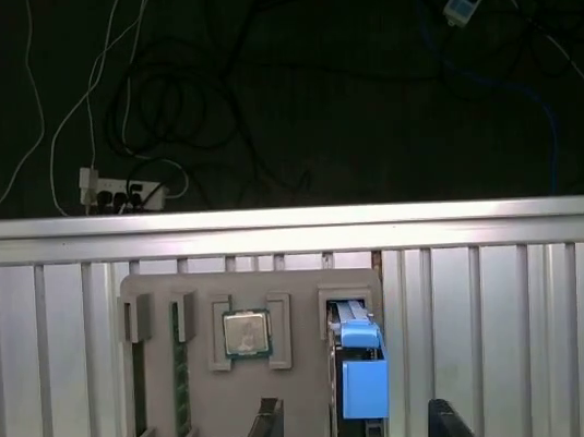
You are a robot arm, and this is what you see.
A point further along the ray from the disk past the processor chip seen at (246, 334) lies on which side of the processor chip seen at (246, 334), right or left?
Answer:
left
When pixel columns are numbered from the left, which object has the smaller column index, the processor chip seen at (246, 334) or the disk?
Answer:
the processor chip
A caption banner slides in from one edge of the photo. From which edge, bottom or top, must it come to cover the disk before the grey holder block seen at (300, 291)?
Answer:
bottom
